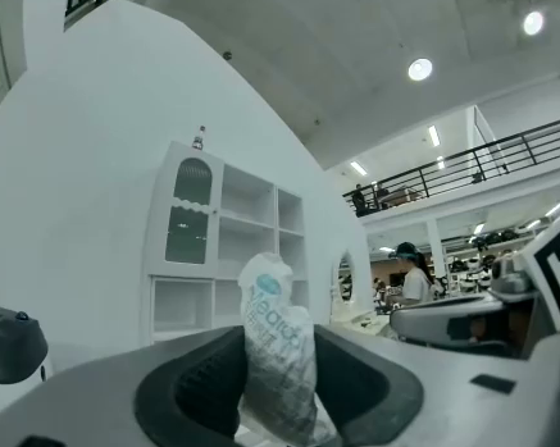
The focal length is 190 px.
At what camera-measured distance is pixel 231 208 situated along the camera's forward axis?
1315 millimetres

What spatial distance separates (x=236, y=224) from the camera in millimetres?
1130

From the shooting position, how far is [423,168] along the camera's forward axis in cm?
408.3

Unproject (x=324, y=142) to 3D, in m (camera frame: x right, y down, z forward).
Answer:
(1.368, -2.470, 5.587)

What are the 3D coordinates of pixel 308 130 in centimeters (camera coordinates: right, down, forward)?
(85.3, -283.2, 549.3)

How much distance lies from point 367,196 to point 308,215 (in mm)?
3832

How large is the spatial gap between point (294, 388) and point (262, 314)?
47 millimetres

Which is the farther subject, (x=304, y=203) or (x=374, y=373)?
(x=304, y=203)

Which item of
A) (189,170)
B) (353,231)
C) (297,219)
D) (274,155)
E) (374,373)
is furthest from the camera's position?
(353,231)

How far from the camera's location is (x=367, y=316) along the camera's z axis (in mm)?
2026

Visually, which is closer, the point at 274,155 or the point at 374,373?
the point at 374,373

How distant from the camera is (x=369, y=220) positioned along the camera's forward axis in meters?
4.62

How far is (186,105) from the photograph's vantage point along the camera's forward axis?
1229mm

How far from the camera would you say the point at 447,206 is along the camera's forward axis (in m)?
3.37

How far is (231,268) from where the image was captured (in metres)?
1.20

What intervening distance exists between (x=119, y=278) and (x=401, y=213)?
493.1cm

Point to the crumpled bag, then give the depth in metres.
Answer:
[280,355], 0.087 metres

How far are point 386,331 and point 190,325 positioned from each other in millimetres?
1806
